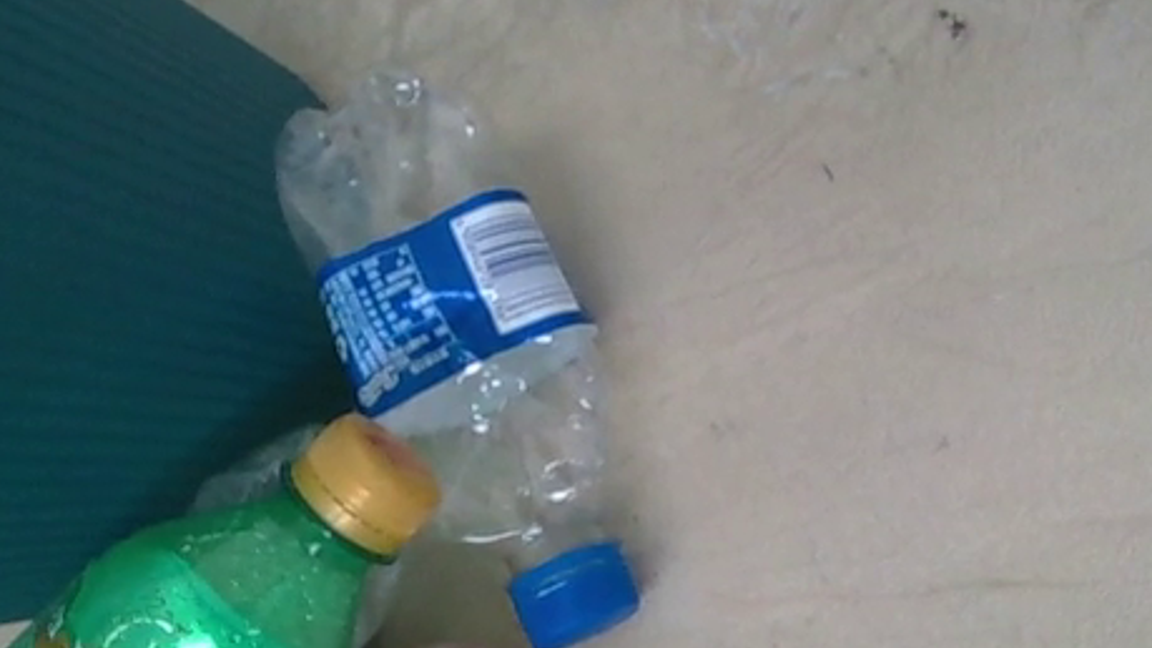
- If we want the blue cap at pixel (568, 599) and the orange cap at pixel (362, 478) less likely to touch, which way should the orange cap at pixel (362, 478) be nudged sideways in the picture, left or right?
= left
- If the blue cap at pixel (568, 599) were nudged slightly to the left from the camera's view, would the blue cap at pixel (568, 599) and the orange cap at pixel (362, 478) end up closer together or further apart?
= closer together
